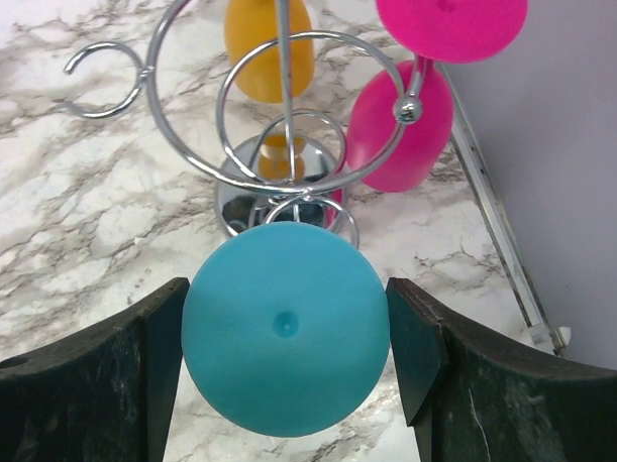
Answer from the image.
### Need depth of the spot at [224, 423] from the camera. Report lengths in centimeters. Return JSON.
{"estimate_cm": 39.4}

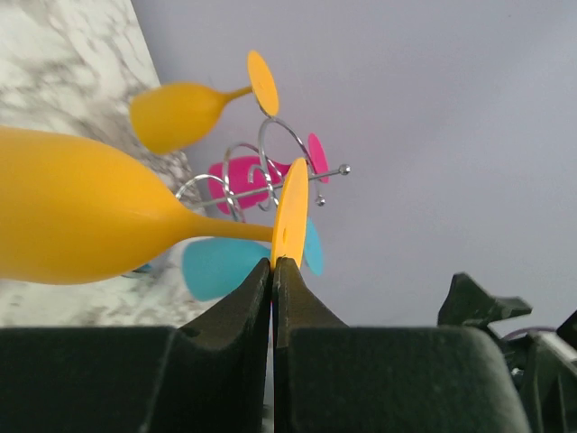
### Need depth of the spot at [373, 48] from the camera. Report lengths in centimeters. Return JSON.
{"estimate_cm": 58.9}

